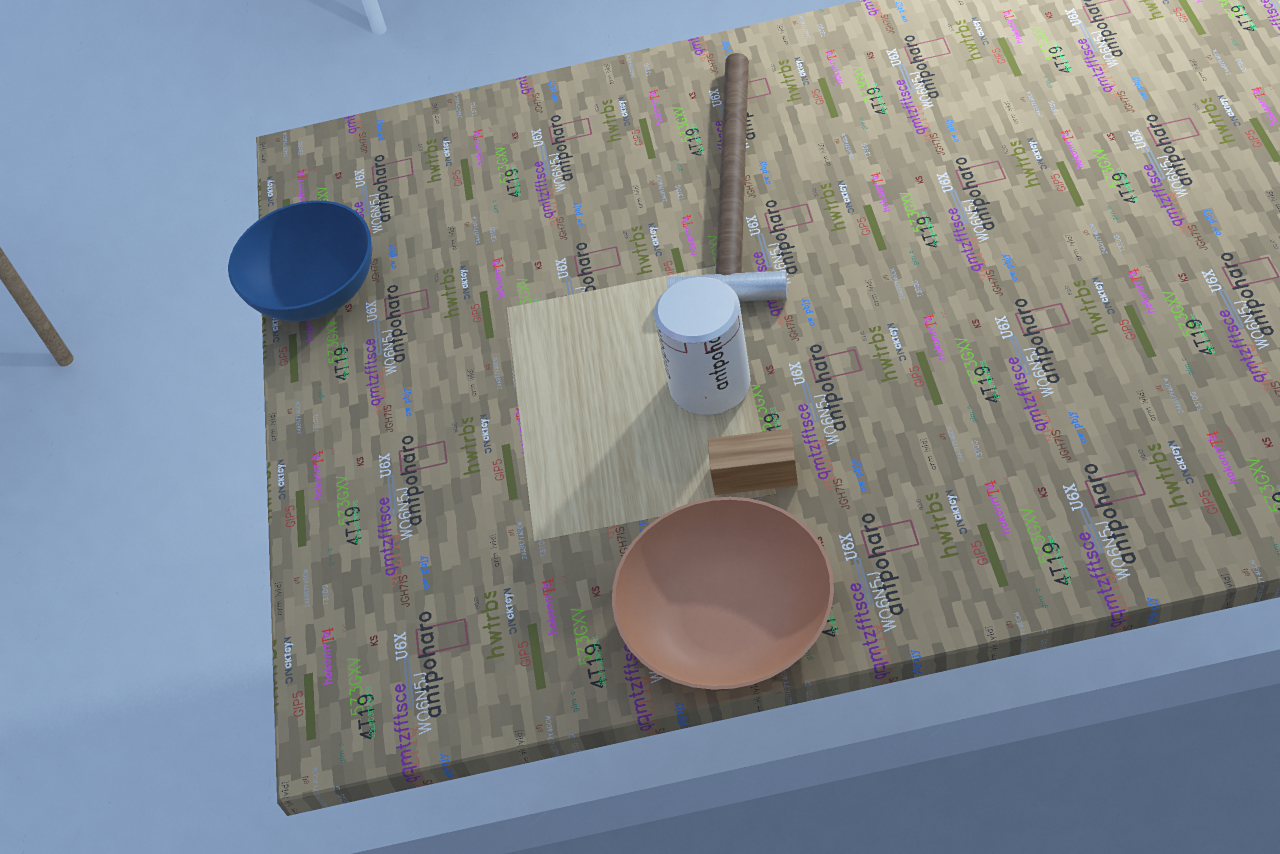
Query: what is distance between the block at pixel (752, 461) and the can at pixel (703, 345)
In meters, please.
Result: 0.11 meters
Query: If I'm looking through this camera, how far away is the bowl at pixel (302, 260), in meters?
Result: 1.65 meters
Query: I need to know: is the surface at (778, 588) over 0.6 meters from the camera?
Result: yes
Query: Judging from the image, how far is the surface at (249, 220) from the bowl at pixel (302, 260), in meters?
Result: 1.35 meters
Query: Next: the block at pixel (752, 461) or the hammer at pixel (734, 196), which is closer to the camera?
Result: the block
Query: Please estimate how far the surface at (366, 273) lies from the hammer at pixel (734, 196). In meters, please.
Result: 0.36 meters
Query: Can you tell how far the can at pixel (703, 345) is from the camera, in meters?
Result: 1.38 meters
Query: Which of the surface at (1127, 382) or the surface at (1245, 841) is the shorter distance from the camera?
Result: the surface at (1245, 841)
